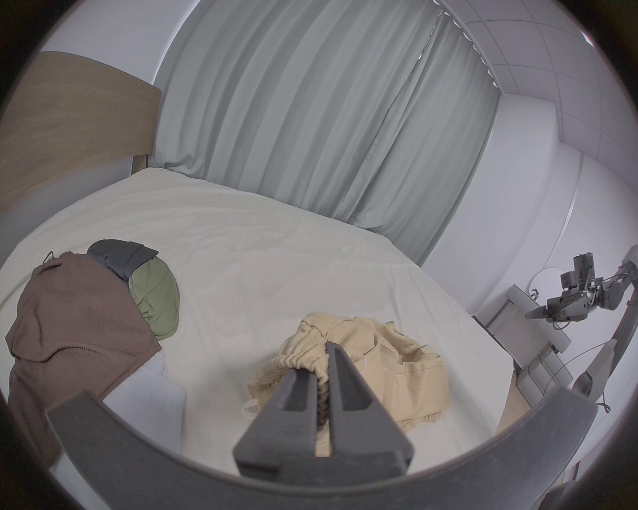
Given the point at column 197, row 244 and the point at column 374, row 194, return the one closer to the camera.
Answer: The point at column 197, row 244
What depth would a depth sensor at the camera report for the point at column 215, row 311?
Answer: 27.8 centimetres
Distance from camera to the point at column 211, row 369: does it exceed 10 centimetres? Return a boolean.
Answer: True
the point at column 266, row 106 vs the point at column 338, row 118, which is further away
Answer: The point at column 338, row 118
What's the z-distance of the point at column 300, row 161 from the camera?
Answer: 106.5 centimetres
Estimate the true distance between the point at column 197, row 244 and the point at column 300, row 161.
Answer: 91.4 centimetres
how far is it the point at column 266, row 106 to the point at column 215, row 311
Answer: 110.7 centimetres
